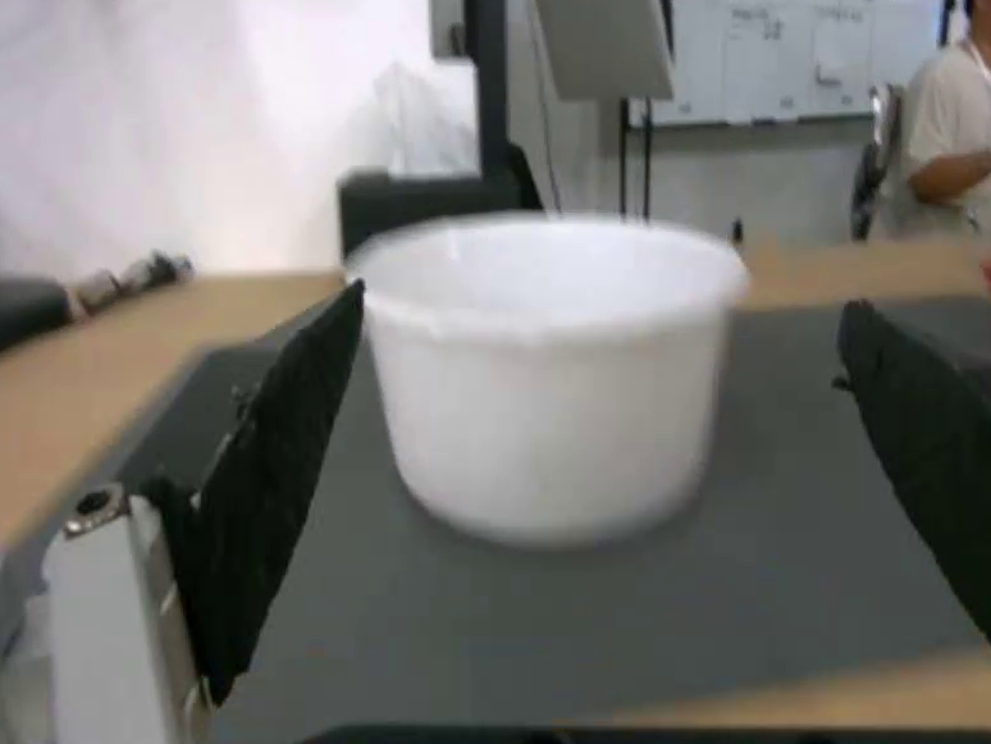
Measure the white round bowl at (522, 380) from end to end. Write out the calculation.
Physical size ≈ 18.2 cm
Edges: (379, 380), (717, 380)
Apparent size = 717 - 379 = 338 px
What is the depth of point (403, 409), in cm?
32.3
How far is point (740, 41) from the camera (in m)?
2.93
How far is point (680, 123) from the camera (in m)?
2.96
